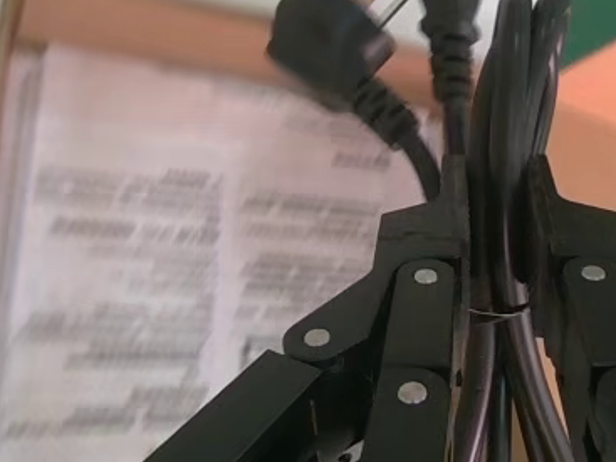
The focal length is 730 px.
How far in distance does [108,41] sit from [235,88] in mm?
49

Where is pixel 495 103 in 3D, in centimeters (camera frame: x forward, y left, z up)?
(13.9, -3.7, 2.5)

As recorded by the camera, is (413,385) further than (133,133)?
No

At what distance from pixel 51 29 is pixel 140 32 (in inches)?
1.06

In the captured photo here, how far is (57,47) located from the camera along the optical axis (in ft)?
0.87

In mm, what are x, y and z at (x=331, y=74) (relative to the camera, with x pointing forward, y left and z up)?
(250, -8, 53)

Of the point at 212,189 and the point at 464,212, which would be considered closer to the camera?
the point at 464,212

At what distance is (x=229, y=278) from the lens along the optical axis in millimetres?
281

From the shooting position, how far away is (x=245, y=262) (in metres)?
0.28

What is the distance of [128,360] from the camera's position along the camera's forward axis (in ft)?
0.87

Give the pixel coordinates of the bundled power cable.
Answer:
[516, 91]

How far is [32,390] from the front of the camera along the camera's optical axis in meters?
0.25

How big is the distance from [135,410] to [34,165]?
87mm

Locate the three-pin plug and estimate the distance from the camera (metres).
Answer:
[329,51], 0.247 metres

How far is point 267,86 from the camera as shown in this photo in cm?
29.6

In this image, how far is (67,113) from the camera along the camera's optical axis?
0.866 feet

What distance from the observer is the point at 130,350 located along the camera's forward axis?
0.26 meters

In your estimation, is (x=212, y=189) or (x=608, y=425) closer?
(x=608, y=425)

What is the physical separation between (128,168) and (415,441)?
20.9cm
